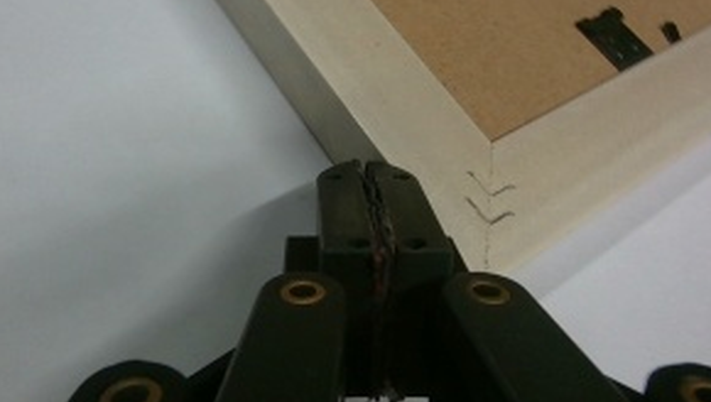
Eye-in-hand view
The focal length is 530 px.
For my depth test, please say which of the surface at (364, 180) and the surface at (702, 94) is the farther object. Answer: the surface at (702, 94)
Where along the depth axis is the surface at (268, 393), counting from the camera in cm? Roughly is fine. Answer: Maybe 5 centimeters.
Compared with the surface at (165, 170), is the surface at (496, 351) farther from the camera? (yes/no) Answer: no
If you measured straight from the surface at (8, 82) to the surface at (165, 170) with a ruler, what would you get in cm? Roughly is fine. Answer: Estimated: 5 centimeters.
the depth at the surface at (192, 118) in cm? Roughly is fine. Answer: Around 13 centimeters.
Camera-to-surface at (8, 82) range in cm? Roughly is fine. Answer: It's 14 centimeters away.
